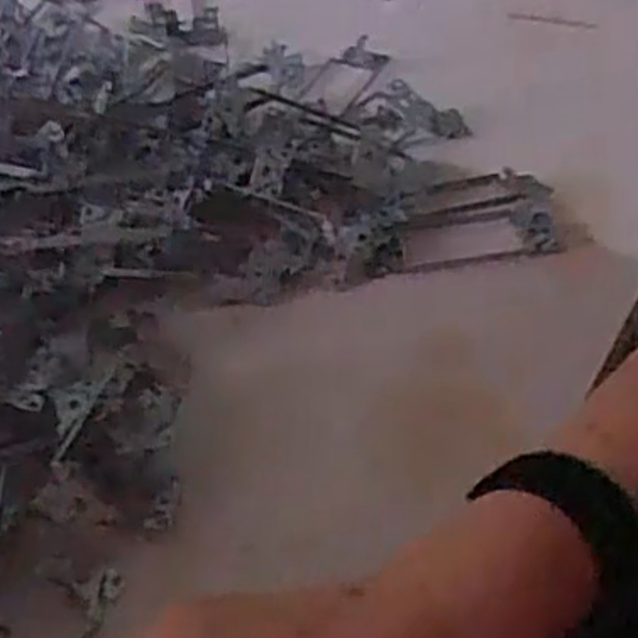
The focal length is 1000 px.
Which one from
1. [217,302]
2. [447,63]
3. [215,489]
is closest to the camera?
[215,489]

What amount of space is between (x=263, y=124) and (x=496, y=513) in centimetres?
30.4

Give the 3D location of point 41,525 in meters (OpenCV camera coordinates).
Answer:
(-0.111, 0.082, 0.405)

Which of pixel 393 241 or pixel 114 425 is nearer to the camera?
pixel 114 425

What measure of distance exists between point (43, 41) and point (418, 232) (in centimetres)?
30.3

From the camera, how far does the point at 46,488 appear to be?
0.41m

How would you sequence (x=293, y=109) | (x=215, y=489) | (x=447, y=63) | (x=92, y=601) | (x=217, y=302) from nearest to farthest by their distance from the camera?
1. (x=92, y=601)
2. (x=215, y=489)
3. (x=217, y=302)
4. (x=293, y=109)
5. (x=447, y=63)

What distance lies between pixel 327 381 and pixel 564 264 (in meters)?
0.14

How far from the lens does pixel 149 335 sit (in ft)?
1.61

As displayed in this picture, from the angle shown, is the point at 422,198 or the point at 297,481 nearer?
the point at 297,481

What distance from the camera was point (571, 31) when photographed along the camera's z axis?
2.256 feet

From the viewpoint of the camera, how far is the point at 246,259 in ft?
1.70

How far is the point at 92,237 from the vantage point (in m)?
0.50

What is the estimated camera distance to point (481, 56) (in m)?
0.67

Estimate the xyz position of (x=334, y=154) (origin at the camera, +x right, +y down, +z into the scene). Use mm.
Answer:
(9, -93, 565)

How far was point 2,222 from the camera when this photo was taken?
51.0cm

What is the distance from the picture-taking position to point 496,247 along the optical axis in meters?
0.53

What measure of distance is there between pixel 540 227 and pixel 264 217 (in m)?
0.15

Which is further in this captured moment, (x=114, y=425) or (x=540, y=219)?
(x=540, y=219)

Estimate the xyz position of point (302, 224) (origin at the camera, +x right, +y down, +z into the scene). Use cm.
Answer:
(-0.9, -5.0, 52.4)

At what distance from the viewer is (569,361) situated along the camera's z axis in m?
0.48

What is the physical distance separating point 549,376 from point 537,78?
0.27m

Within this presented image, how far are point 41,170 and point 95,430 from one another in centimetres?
16.2
